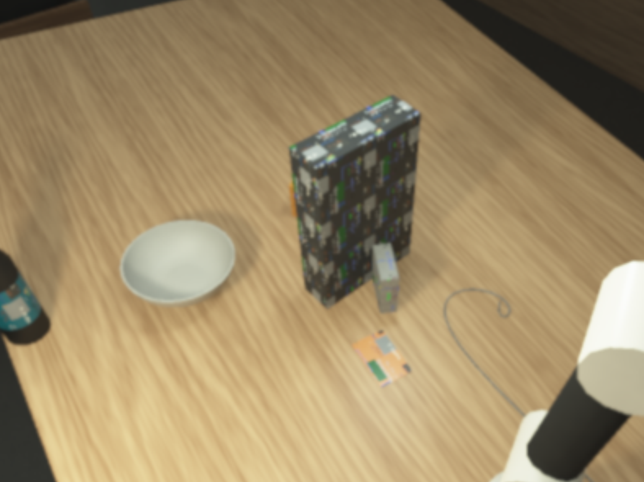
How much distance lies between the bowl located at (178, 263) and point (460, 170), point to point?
approx. 53.7 centimeters
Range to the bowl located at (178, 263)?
approx. 110.2 centimeters
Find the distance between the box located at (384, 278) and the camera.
approx. 95.7 centimeters
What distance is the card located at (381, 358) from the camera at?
approx. 95.9 centimeters
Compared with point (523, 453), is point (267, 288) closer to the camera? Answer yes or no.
no
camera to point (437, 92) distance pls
approx. 141.3 centimeters
